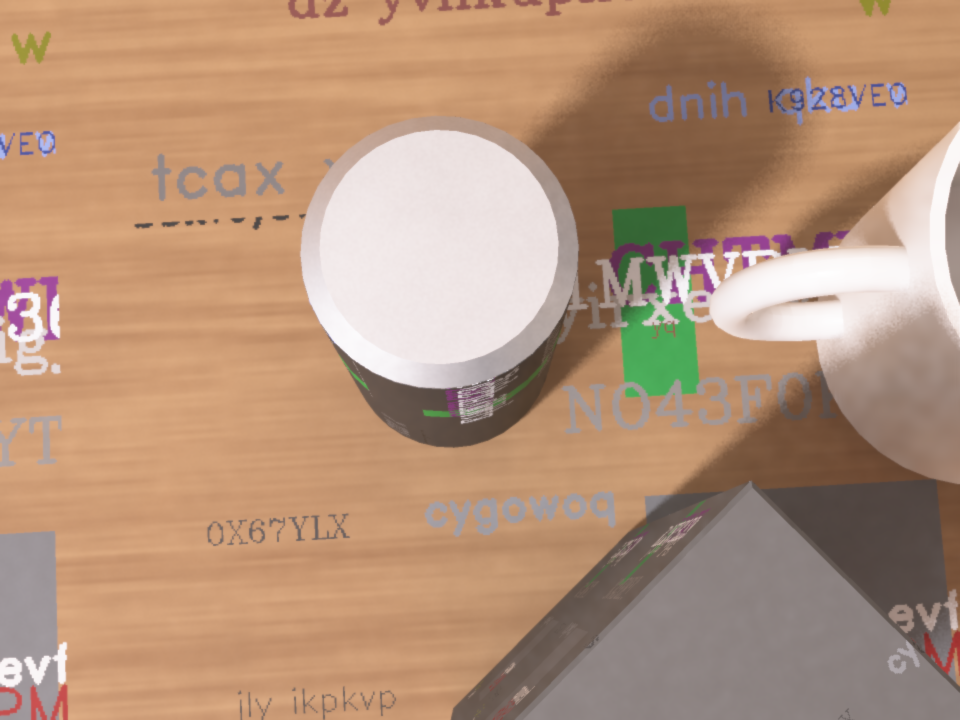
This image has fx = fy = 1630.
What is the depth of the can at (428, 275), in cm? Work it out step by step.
Actual size ~ 5.2 cm
Endpoints: (302, 236), (564, 317)
Apparent size = sqrt((564 - 302)**2 + (317 - 236)**2) = 274 px
Depth = focal length * actual size / apparent size = 1630 * 5.2 / 274 = 30.9 cm
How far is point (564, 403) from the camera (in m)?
0.437
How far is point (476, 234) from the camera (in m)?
0.307
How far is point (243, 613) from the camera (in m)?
0.429
